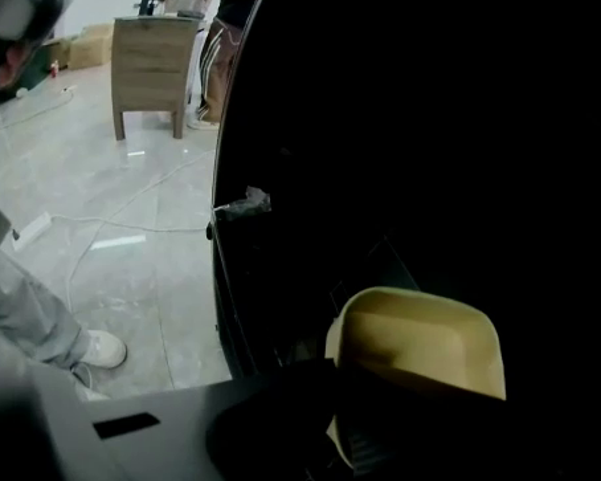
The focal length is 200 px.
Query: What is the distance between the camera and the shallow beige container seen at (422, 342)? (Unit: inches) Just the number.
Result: 5.0
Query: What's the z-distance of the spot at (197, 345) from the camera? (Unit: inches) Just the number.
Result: 23.6
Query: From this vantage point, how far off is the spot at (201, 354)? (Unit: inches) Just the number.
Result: 23.1
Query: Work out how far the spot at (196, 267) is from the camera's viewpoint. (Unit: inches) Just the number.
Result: 29.2
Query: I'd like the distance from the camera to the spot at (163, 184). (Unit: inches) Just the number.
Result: 35.7
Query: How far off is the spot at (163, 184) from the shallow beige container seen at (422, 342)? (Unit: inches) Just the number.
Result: 45.3
